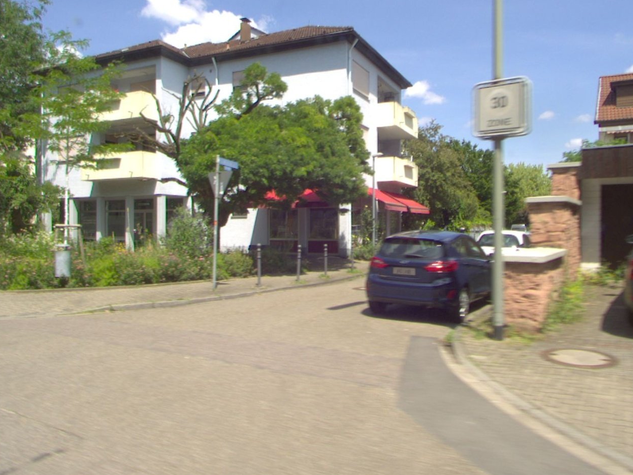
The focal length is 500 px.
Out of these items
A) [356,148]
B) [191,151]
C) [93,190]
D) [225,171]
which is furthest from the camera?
[93,190]

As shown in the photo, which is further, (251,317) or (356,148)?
(356,148)

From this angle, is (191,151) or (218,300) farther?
(191,151)

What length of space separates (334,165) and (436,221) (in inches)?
716

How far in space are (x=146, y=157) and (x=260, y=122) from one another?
10.4 meters

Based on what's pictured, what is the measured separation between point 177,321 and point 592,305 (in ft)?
23.0

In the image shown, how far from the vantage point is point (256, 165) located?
13.7m

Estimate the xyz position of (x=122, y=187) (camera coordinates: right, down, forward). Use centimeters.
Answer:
(-1008, -251, 2591)

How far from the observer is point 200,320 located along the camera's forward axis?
330 inches

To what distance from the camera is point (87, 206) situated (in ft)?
114

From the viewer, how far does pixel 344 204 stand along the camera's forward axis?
18.4 m

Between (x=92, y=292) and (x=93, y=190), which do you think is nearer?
(x=92, y=292)

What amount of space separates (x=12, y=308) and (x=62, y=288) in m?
2.04

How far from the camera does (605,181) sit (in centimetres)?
1046

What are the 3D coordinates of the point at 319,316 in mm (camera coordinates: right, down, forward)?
(45, 1321, 8705)

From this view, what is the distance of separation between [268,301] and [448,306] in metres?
4.15

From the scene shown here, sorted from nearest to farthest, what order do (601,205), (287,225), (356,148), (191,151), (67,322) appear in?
(67,322) < (601,205) < (191,151) < (356,148) < (287,225)

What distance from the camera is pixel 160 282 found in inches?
502

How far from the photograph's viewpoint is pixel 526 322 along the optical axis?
6667mm

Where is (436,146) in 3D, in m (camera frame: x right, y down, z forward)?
(7.13, -5.21, 29.31)

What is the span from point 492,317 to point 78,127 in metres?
11.4

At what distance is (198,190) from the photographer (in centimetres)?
1684

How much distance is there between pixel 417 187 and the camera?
2916cm
